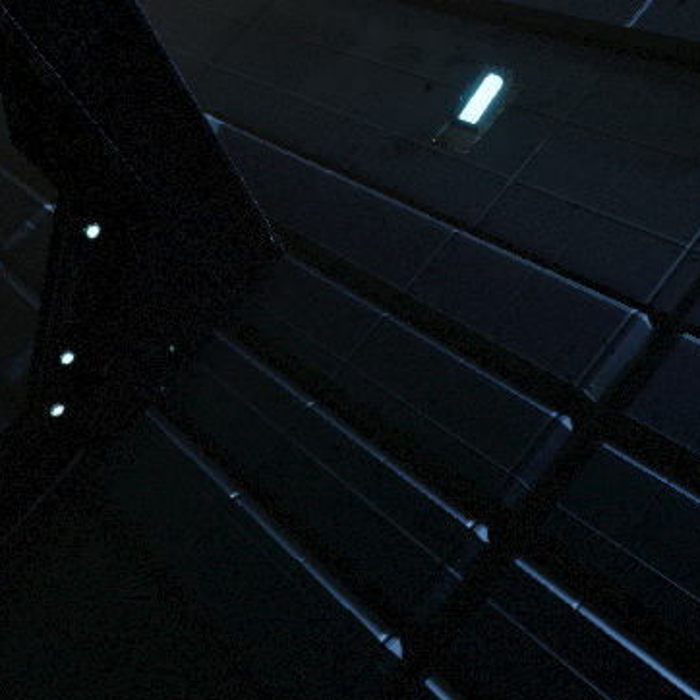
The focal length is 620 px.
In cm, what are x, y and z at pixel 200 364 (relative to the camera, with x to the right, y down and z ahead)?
(-134, 13, 533)

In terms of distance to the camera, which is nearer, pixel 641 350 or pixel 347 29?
pixel 641 350

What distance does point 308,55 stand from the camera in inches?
283

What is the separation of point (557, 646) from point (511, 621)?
28cm

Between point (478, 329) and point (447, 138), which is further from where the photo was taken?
point (447, 138)

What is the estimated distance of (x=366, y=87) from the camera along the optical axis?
6.67 m

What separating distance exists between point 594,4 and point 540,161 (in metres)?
1.70

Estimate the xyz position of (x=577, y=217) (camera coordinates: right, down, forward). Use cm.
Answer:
(182, -108, 528)

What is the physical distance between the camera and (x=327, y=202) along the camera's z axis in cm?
579

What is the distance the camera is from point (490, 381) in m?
4.59

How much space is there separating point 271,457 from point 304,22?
5525 mm

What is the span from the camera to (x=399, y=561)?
4.17m

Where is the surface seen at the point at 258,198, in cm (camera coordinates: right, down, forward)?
(-93, -149, 606)

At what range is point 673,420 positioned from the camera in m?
4.17

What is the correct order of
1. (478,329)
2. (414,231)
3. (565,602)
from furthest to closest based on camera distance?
1. (414,231)
2. (478,329)
3. (565,602)

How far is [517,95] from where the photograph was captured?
6.06m

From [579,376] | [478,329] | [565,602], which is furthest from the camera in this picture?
[478,329]

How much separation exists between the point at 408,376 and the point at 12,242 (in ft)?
16.6

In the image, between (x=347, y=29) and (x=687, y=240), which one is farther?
(x=347, y=29)

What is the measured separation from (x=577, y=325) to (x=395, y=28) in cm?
429

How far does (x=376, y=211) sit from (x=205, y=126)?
184cm

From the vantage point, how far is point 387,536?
14.0ft

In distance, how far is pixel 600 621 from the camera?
3.78 m
